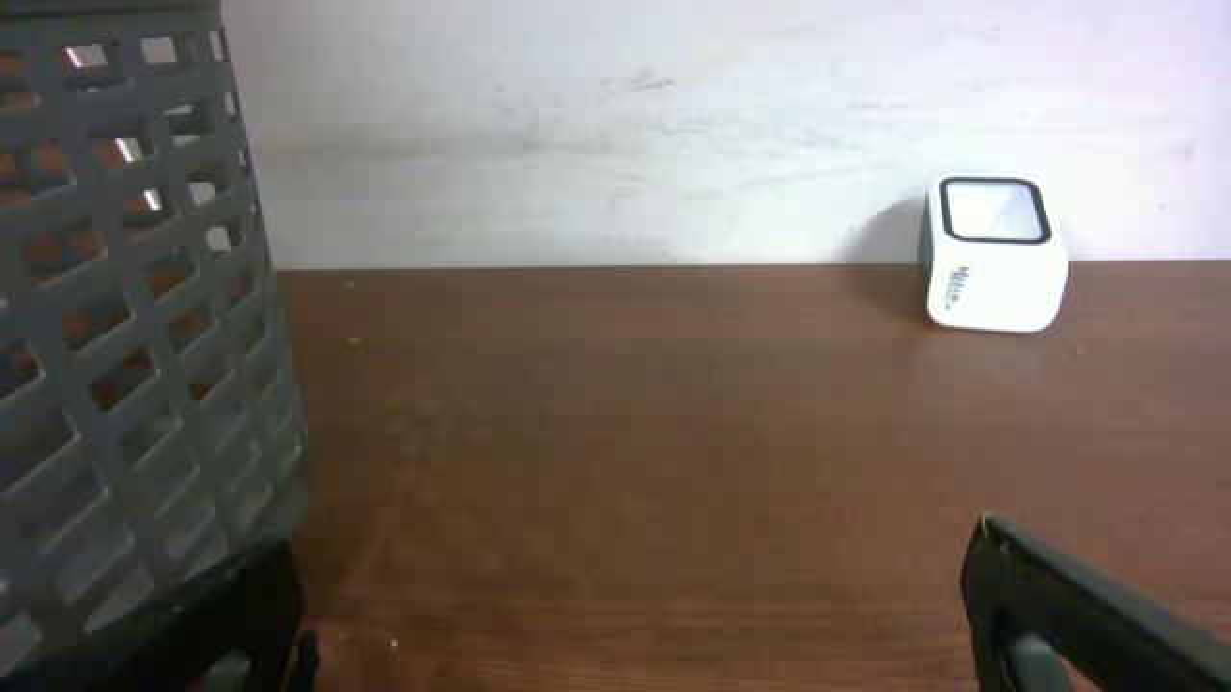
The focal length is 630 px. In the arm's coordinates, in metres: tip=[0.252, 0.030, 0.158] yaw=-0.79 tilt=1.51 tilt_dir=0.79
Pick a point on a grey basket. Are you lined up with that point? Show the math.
Grey basket: at (150, 416)
Where the gripper would land if it went straight down: below the image
Error right in the image ≈ -0.172 m
Error up in the image ≈ 0.115 m
Image right, in the arm's axes = (cos(yaw), sin(yaw)) = (cos(-0.79), sin(-0.79)) = (0.704, -0.710)
Image up, in the arm's axes = (-sin(yaw), cos(yaw)) = (0.710, 0.704)
Move = error right × image right + error up × image up = -0.172 × (0.704, -0.710) + 0.115 × (0.710, 0.704) = (-0.039, 0.203) m
New position = tip + move = (0.252, 0.030) + (-0.039, 0.203) = (0.213, 0.233) m
Distance to move = √((-0.039)² + 0.203²) = 0.207 m
Lined up (within 0.02 m)? 0.207 ≥ 0.02, so no
